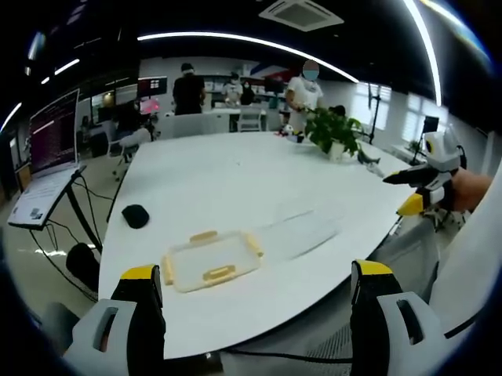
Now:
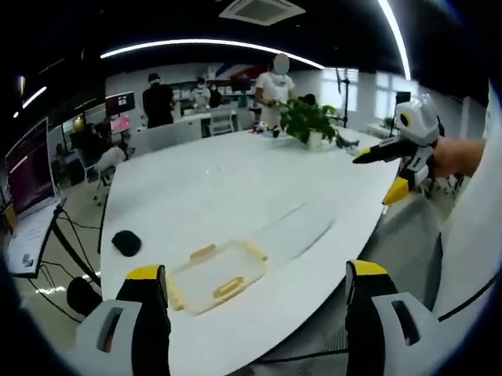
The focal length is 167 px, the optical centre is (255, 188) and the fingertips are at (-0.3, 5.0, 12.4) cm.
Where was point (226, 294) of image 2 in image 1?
[215, 278]
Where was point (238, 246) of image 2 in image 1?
[239, 237]
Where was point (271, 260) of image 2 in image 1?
[267, 257]
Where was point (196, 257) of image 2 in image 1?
[195, 240]
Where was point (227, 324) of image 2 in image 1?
[209, 307]
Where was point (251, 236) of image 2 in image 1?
[252, 231]
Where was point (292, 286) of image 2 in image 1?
[282, 285]
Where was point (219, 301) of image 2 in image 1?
[208, 283]
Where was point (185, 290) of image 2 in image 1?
[179, 268]
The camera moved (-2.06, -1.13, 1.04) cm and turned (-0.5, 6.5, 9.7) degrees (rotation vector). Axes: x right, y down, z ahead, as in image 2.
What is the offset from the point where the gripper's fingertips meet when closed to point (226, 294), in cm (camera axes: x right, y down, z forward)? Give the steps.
In image 1: (215, 278)
Lens distortion: too large to triangulate
Depth by eye ≈ 23.5 cm
Right of the camera ≈ -4.8 cm
Down from the camera ≈ 17.6 cm
From the fingertips = (right, down, depth) − fingertips = (-4.8, 17.6, 23.5) − (-0.3, 5.0, 12.4) = (-4.5, 12.6, 11.1) cm
Between the fingers? no
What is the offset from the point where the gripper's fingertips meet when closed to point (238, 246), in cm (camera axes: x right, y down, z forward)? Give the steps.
In image 1: (239, 237)
Lens distortion: too large to triangulate
Depth by eye ≈ 34.7 cm
Right of the camera ≈ -3.7 cm
Down from the camera ≈ 12.6 cm
From the fingertips = (right, down, depth) − fingertips = (-3.7, 12.6, 34.7) − (-0.3, 5.0, 12.4) = (-3.4, 7.6, 22.3) cm
Between the fingers? no
